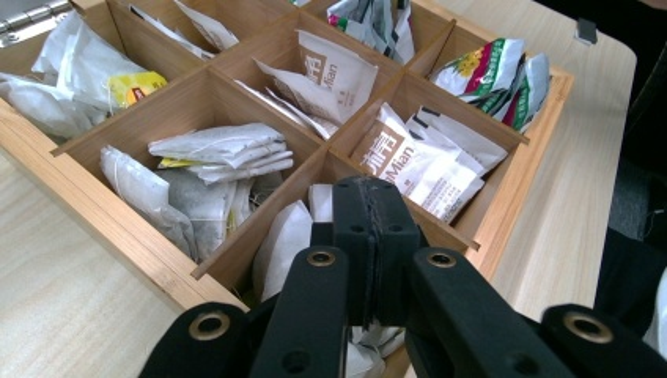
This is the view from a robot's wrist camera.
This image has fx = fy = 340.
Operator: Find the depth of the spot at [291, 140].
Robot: 5.8 inches
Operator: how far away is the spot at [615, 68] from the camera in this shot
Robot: 14.4 inches
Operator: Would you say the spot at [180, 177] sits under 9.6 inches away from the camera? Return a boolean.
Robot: true
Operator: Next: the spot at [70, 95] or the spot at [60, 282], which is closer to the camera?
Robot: the spot at [70, 95]
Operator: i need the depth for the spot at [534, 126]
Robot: 6.7 inches
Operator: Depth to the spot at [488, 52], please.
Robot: 7.9 inches
